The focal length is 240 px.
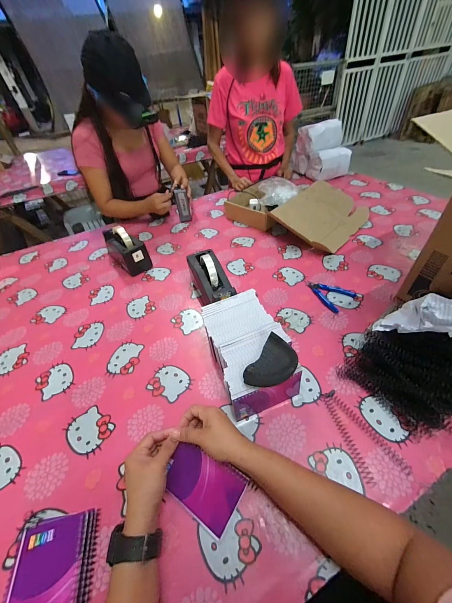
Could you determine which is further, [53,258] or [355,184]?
[355,184]

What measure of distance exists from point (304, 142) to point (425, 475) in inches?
50.61

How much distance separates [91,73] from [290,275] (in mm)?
878

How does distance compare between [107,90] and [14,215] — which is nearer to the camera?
[107,90]

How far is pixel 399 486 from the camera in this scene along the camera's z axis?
1.162 feet

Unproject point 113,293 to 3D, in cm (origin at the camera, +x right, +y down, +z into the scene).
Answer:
(-34.1, -2.3, 72.3)

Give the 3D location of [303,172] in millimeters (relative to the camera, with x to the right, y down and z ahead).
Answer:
(398, -659, 1227)

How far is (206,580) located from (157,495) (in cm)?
11.9

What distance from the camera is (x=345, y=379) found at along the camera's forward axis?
471 mm

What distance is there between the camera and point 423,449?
382mm

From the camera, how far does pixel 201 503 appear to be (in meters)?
0.352

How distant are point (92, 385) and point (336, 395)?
1.636 feet

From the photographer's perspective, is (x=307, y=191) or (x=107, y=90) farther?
(x=307, y=191)

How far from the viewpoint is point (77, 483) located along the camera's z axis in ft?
1.290

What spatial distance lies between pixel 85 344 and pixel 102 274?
0.962 feet

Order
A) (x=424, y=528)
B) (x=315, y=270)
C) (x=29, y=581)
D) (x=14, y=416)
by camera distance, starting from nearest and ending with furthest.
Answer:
1. (x=29, y=581)
2. (x=14, y=416)
3. (x=315, y=270)
4. (x=424, y=528)

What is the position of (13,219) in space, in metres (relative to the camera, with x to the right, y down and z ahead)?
(-1.530, -0.589, 1.727)

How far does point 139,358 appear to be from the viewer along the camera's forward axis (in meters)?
0.550

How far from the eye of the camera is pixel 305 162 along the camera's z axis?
1.193 metres

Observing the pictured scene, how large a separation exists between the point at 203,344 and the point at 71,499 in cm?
33.8

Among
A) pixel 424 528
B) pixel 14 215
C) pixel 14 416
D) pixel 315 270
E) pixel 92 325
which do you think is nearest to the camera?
pixel 14 416

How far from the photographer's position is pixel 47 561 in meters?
0.307

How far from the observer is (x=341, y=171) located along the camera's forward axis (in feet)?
3.749
